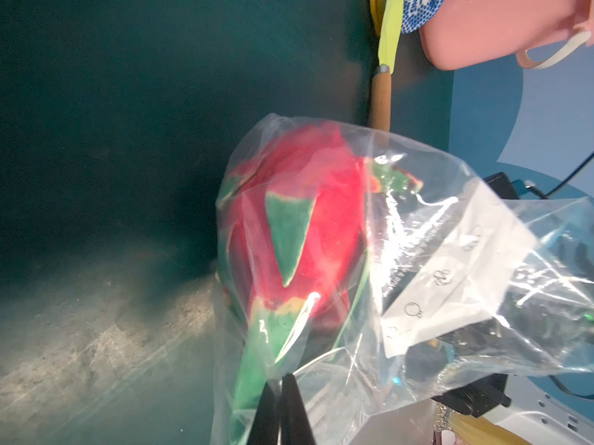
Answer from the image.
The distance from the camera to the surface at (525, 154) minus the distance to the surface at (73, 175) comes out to 15.8 inches.
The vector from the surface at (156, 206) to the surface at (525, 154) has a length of 25.8 inches.
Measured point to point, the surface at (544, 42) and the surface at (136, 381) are 22.3 inches apart.
